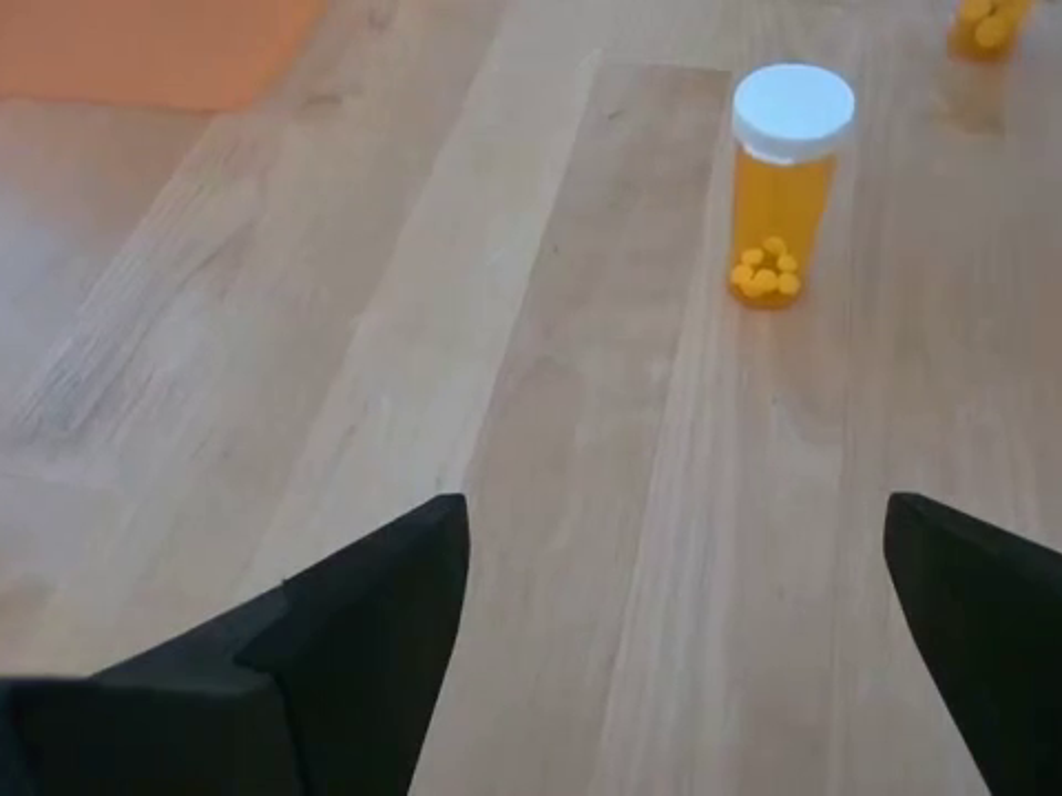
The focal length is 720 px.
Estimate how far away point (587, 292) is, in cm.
21.2
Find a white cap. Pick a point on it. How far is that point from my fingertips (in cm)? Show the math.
Where the fingertips would meet: at (682, 530), depth ≈ 11.0 cm
White cap: at (795, 102), depth ≈ 15.6 cm
Ahead = object depth - fingertip depth = 15.6 - 11.0 = 4.6 cm
Right of the fingertips ≈ 2.9 cm
Down from the fingertips ≈ -8.5 cm
Straight-line distance = sqrt(ahead^2 + right^2 + down^2) = sqrt(4.6^2 + 2.9^2 + (-8.5)^2) = 10.1 cm
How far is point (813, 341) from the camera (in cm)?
19.7
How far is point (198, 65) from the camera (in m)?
0.278
